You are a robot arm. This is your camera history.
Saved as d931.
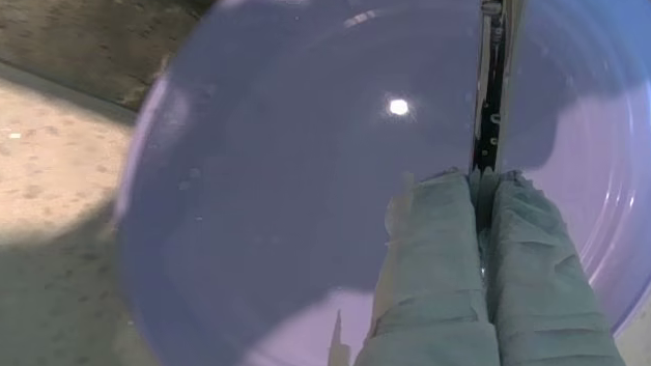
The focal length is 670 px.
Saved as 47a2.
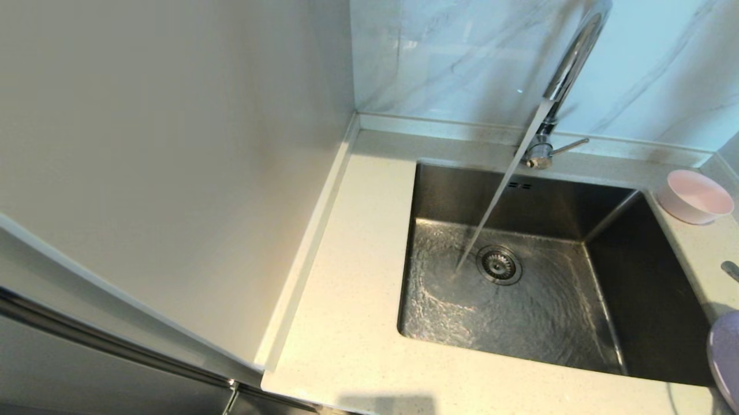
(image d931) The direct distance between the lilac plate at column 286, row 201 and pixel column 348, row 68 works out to 5.0 cm.
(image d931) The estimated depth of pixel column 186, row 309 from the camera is 22.8 cm.
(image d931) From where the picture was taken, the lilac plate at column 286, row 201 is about 23.4 cm away.
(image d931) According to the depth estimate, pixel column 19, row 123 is 21.0 cm from the camera.
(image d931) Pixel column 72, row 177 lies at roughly 21.9 cm from the camera.
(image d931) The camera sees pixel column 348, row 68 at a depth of 21.9 cm.
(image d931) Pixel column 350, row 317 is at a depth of 25.9 cm.
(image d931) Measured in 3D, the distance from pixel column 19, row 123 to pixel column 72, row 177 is 2.1 cm.
